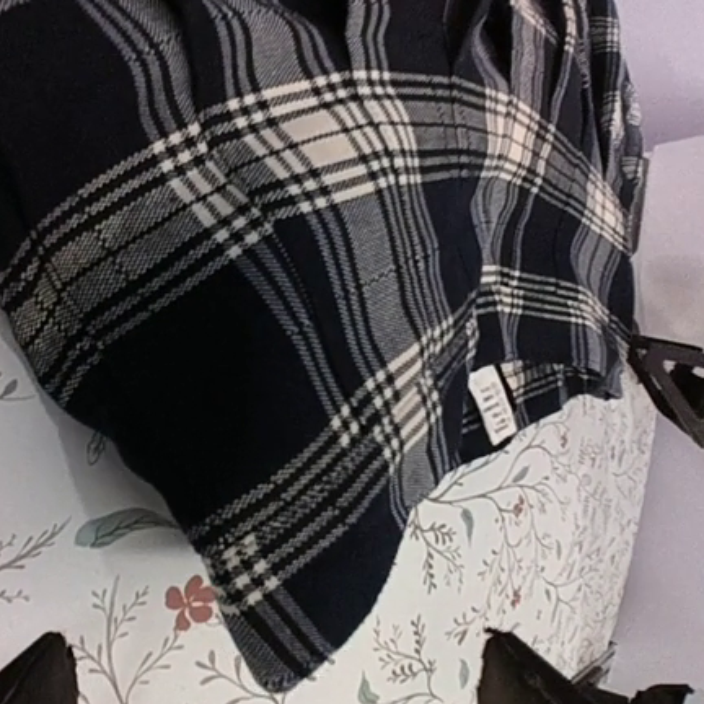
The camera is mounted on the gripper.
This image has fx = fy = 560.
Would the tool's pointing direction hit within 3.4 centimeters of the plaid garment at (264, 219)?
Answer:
nope
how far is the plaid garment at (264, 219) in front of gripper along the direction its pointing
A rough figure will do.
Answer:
I'd say 0.07 meters.
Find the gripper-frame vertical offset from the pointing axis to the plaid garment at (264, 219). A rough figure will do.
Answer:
It's 0.07 meters up in the gripper's frame.
